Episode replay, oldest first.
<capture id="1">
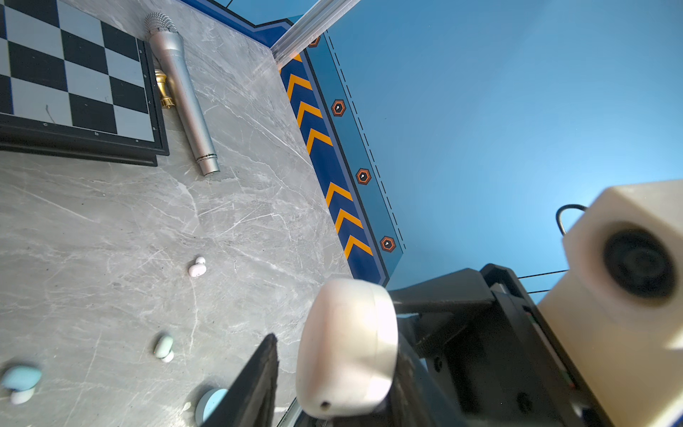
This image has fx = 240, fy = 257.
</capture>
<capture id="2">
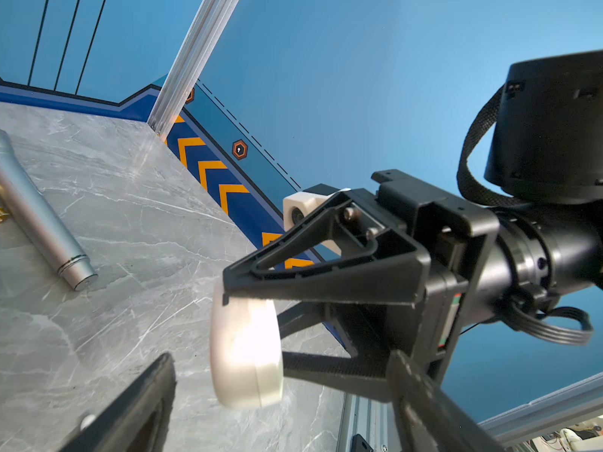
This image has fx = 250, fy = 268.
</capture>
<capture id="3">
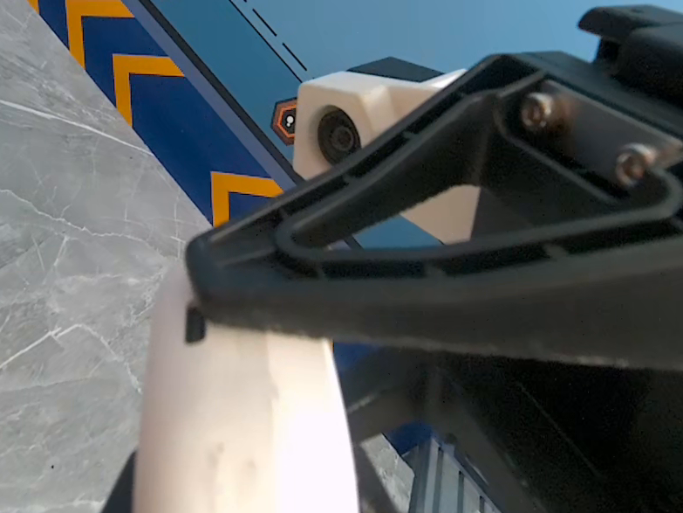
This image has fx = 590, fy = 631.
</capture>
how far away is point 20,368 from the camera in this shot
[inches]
Approx. 13.0in.
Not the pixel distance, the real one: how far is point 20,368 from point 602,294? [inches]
Approx. 13.3in.
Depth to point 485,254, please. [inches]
Approx. 3.3in.
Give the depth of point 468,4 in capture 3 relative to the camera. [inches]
Approx. 20.3in.
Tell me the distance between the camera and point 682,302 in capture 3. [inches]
Approx. 3.1in.
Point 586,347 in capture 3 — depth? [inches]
Approx. 3.3in.
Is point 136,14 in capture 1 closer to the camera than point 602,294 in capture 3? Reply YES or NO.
NO.
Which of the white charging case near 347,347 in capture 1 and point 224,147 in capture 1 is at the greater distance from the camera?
Point 224,147 in capture 1.
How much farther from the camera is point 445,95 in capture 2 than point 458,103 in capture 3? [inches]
14.8in.
